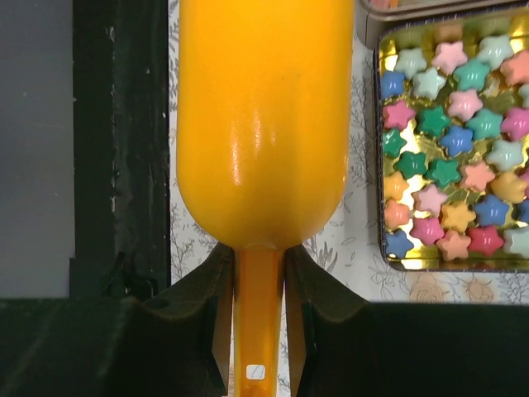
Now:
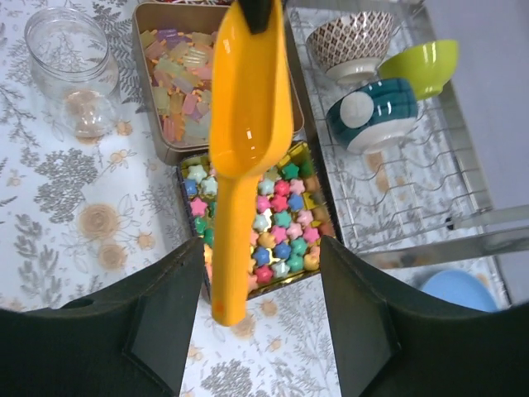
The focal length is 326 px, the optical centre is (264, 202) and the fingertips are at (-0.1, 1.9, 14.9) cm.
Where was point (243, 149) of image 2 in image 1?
out of view
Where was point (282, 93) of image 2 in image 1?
out of view
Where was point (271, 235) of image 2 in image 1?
[520, 181]
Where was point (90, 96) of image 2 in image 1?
out of view
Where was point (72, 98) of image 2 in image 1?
out of view
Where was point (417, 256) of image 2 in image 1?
out of view
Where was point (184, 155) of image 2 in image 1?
[390, 25]
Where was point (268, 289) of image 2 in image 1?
[486, 266]
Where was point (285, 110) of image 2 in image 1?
out of view
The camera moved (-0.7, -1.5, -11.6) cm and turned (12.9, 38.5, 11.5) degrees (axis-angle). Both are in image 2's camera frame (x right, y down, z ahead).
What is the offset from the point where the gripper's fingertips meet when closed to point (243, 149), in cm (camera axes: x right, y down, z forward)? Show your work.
In image 1: out of view, so can't triangulate
Estimated depth ≈ 21.8 cm
Right of the camera = (x - centre x) · depth / focal length = (243 - 264) · 21.8 / 326 = -1.4 cm
Down from the camera = (y - centre y) · depth / focal length = (149 - 202) · 21.8 / 326 = -3.5 cm
Offset = (right, down, depth) - fingertips = (-1.4, -3.5, 21.8) - (-0.1, 1.9, 14.9) = (-1.3, -5.4, 6.9) cm
If I closed now, would that point be between the fingertips? no
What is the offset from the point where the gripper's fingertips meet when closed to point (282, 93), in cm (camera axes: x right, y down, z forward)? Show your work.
In image 1: out of view, so can't triangulate
Estimated depth ≈ 20.0 cm
Right of the camera = (x - centre x) · depth / focal length = (282 - 264) · 20.0 / 326 = 1.1 cm
Down from the camera = (y - centre y) · depth / focal length = (93 - 202) · 20.0 / 326 = -6.7 cm
Offset = (right, down, depth) - fingertips = (1.1, -6.7, 20.0) - (-0.1, 1.9, 14.9) = (1.2, -8.6, 5.1) cm
If I closed now, would that point be between the fingertips? no
